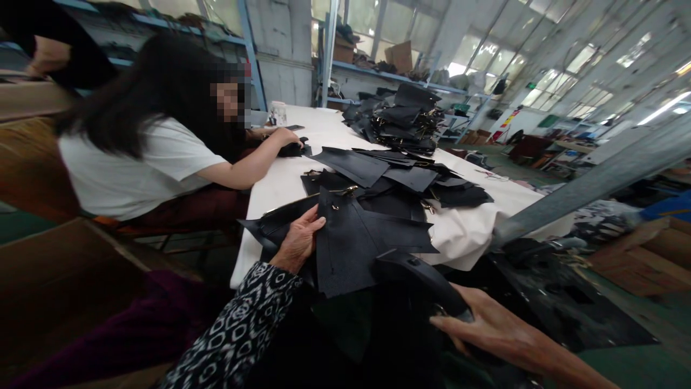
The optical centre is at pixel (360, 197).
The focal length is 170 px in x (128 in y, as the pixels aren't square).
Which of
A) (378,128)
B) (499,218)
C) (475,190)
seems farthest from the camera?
(378,128)

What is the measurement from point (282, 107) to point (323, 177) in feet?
2.836

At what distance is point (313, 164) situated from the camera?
0.697 meters

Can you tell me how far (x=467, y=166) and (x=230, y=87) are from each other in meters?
1.244

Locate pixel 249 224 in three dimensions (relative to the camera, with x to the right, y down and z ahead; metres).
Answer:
(-0.213, 0.068, 0.321)

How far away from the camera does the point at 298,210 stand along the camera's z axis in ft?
1.248

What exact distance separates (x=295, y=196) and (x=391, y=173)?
1.034 feet

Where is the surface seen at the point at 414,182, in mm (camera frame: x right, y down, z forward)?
(168, -65, 520)

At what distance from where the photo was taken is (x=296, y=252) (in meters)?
0.283

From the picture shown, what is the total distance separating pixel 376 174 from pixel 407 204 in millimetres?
158

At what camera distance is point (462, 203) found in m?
0.550

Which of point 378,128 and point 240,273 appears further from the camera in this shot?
point 378,128

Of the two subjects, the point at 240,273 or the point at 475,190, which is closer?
the point at 240,273

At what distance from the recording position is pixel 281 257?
0.894 feet

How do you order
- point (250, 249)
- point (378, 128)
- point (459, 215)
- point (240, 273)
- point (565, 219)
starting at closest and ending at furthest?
point (240, 273)
point (250, 249)
point (459, 215)
point (565, 219)
point (378, 128)

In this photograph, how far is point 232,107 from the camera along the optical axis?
584mm

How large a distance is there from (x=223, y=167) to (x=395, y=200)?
0.522 m

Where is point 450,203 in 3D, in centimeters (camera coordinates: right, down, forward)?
(28.5, 2.3, 53.4)

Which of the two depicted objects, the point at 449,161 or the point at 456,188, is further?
the point at 449,161

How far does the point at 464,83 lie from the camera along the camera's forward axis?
3461 millimetres

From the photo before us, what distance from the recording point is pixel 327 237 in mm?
320

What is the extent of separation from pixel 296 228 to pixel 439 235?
378 millimetres

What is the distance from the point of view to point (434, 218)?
51.4cm
